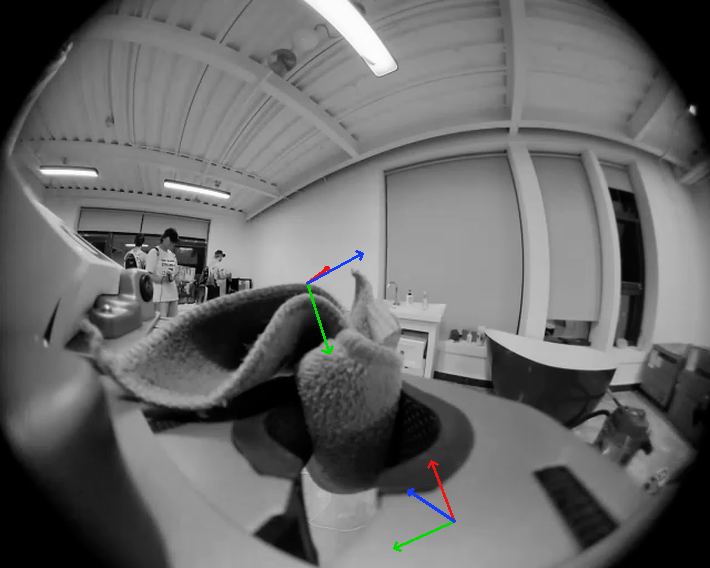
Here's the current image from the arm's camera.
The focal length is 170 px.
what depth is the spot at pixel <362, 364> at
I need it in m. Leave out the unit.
0.06
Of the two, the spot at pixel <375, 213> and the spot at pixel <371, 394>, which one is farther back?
spot at pixel <375, 213>
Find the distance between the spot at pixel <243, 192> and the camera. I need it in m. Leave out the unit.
2.80
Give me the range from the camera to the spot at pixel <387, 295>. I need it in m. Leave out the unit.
2.05
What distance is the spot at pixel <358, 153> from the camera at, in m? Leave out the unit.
1.81
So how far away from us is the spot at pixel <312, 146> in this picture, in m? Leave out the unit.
1.84
